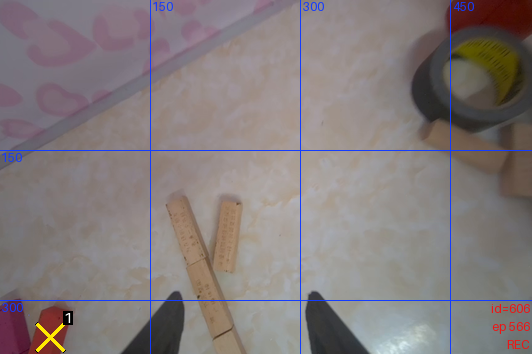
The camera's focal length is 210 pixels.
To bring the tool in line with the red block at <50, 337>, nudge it left.
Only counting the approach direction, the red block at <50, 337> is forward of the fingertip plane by 0.08 metres.
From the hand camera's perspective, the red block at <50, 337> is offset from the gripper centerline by 0.17 metres down.
